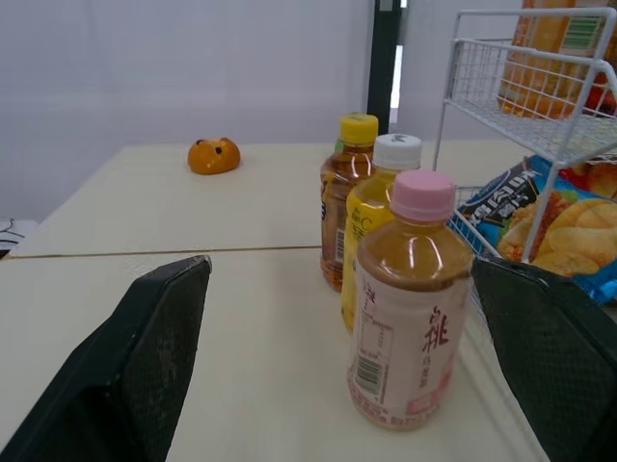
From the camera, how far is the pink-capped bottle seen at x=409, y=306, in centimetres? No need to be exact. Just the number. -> 20
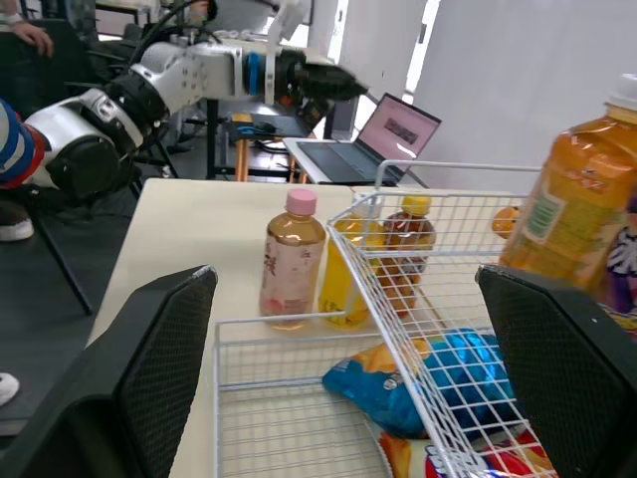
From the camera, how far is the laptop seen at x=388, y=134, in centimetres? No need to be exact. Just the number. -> 130
